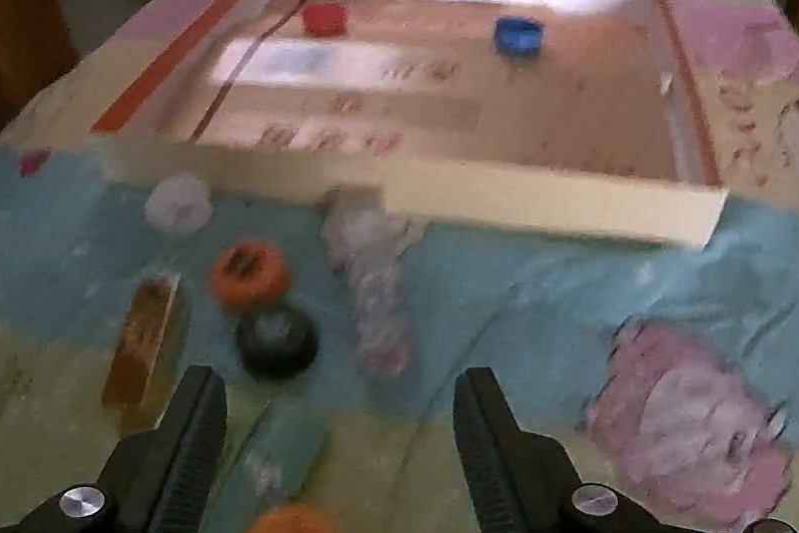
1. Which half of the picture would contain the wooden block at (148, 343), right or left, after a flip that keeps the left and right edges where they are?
left
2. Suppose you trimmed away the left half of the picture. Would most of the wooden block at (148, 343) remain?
no
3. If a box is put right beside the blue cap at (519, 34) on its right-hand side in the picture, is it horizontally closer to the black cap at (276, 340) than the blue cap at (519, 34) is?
no
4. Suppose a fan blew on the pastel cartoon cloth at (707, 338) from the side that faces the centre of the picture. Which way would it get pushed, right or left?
right
